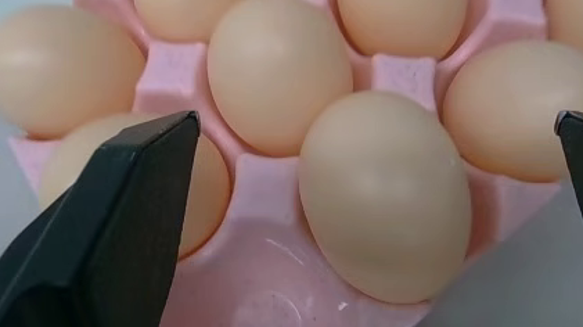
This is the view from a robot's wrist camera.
The distance from the empty cup to the egg is 0.05 m.
The physical width of the egg comes out to 0.04 m.
